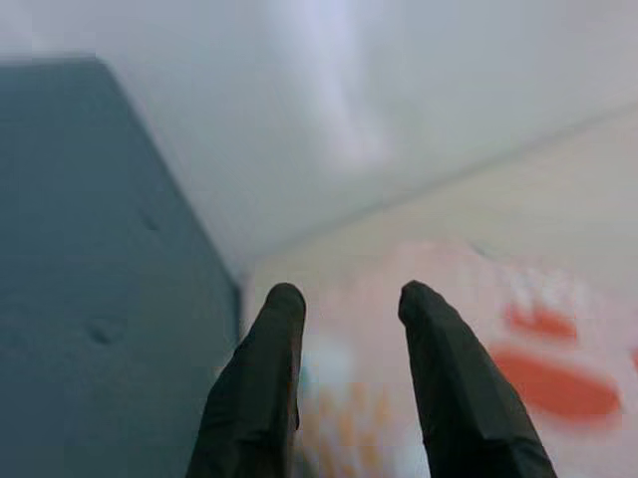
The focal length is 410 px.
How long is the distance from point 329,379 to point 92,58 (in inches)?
20.08

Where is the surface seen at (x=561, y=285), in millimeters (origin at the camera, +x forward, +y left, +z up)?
(515, -308, -61)

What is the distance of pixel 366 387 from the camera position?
469 mm

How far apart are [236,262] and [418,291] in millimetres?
680

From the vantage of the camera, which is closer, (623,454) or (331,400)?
(623,454)

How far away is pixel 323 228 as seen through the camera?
773mm

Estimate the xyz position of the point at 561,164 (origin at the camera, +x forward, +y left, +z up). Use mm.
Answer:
(805, -482, 148)

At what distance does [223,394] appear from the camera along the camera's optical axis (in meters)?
0.07

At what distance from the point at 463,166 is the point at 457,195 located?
0.06 meters

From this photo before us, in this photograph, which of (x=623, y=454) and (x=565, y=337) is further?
(x=565, y=337)

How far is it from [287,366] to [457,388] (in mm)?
30

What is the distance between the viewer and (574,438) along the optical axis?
1.200 feet

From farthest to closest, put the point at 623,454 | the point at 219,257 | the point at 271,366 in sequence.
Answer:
the point at 219,257
the point at 623,454
the point at 271,366

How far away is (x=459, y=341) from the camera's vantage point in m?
0.08

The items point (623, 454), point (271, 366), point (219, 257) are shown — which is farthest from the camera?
point (219, 257)

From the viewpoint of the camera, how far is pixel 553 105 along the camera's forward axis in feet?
2.57

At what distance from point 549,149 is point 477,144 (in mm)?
172

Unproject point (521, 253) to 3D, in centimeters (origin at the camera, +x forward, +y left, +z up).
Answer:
(58.6, -29.1, -2.3)

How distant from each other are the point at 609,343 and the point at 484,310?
133 mm

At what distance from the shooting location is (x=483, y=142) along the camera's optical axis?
78.0 centimetres

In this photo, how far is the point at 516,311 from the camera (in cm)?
49.8

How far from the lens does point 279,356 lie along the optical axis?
73mm

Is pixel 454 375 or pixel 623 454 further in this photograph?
pixel 623 454
